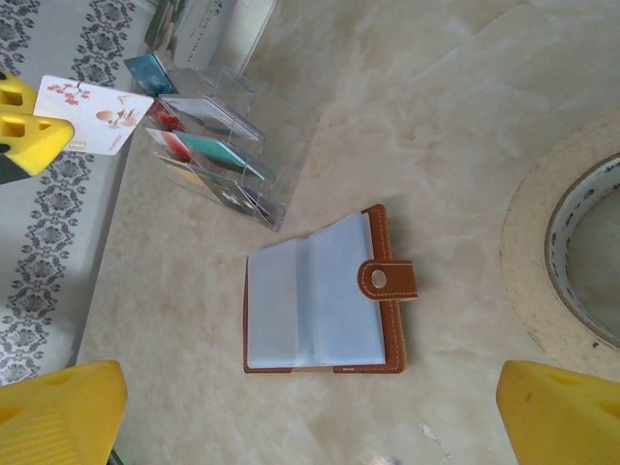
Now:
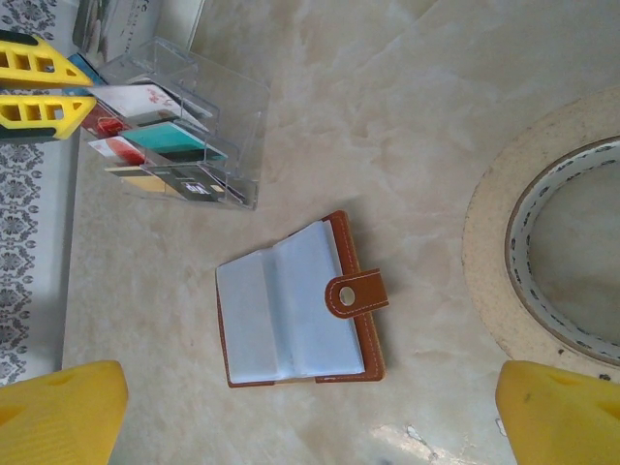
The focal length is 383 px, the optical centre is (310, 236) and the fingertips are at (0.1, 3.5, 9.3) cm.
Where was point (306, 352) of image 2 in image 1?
[327, 341]
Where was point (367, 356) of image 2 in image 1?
[389, 348]
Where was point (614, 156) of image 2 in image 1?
out of view
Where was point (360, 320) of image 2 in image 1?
[387, 309]
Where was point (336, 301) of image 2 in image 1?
[368, 282]
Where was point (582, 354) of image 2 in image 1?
[617, 348]
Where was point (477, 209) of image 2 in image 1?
[519, 203]
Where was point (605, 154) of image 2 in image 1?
out of view
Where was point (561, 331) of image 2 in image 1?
[597, 326]
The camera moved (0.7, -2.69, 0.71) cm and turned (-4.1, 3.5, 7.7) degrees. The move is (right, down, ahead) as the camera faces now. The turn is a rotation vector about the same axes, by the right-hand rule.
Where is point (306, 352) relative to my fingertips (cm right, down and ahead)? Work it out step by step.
Match in image 1: (327, 341)
Lens distortion: small
Without the rotation = (327, 341) rotated by (4.1, -3.5, -7.7) degrees = (315, 310)
Shift in y = 310 - 352 = -42 px
Pixels from centre = 310 - 236 = 74 px
Depth = (focal length · move down - pixels from centre · move ahead) / shift = (383 · (-2.69) - 74 · 0.71) / (-42) = (-1030.27 - 52.54) / (-42) = -1082.81 / (-42) = 25.8 cm
Right of the camera = (x - centre x) · depth / focal length = (306 - 310) · 25.8 / 383 = -0.3 cm
Down from the camera = (y - centre y) · depth / focal length = (352 - 236) · 25.8 / 383 = 7.8 cm
Offset = (right, down, depth) - fingertips = (-0.3, 7.8, 25.8) - (0.1, 3.5, 9.3) = (-0.4, 4.3, 16.5) cm
Between the fingers? no
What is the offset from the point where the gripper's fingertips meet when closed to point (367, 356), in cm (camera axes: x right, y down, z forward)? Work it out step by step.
Match in image 1: (389, 348)
Lens distortion: small
Without the rotation = (389, 348) rotated by (4.1, -3.5, -7.7) degrees = (376, 308)
Shift in y = 308 - 356 = -48 px
Pixels from centre = 308 - 236 = 72 px
Depth = (focal length · move down - pixels from centre · move ahead) / shift = (383 · (-2.69) - 72 · 0.71) / (-48) = (-1030.27 - 51.12) / (-48) = -1081.39 / (-48) = 22.5 cm
Right of the camera = (x - centre x) · depth / focal length = (367 - 310) · 22.5 / 383 = 3.3 cm
Down from the camera = (y - centre y) · depth / focal length = (356 - 236) · 22.5 / 383 = 7.0 cm
Offset = (right, down, depth) - fingertips = (3.3, 7.0, 22.5) - (0.1, 3.5, 9.3) = (3.2, 3.5, 13.2) cm
Between the fingers? no
